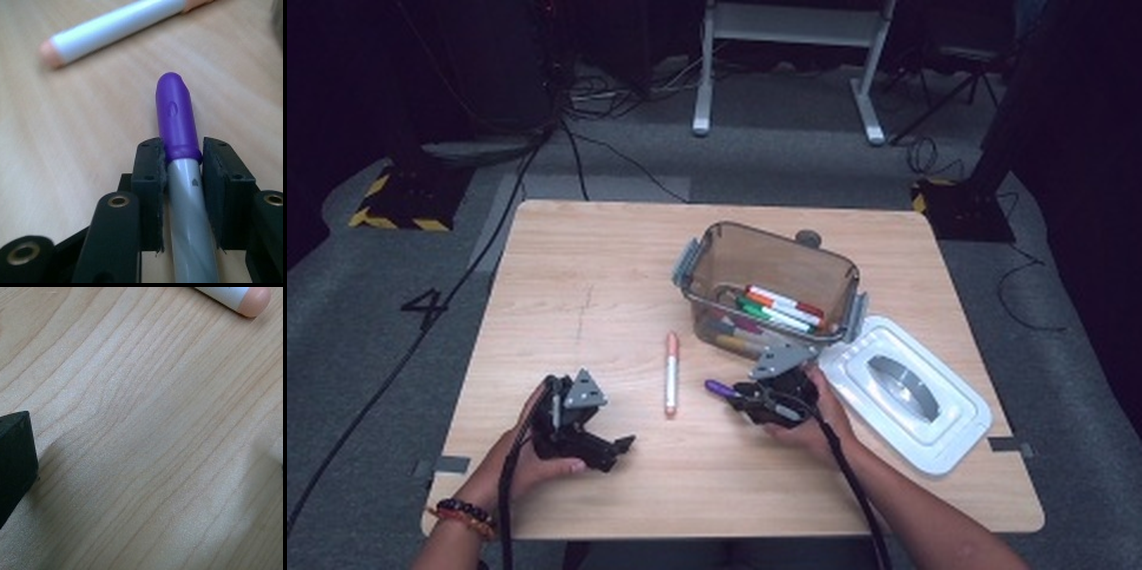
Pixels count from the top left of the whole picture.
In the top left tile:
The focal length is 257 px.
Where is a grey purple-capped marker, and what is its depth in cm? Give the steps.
Pixel: (178, 120)
Edge pixels: (158, 122), (192, 115)
Size in the image = sqrt((192 - 158)^2 + (122 - 115)^2) = 35 px
Actual size: about 1.3 cm
Depth = focal length * actual size / size in the image = 257 * 1.3 / 35 = 9.5 cm
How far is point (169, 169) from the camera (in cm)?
9.0
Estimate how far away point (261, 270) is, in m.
0.064
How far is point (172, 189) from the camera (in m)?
0.086
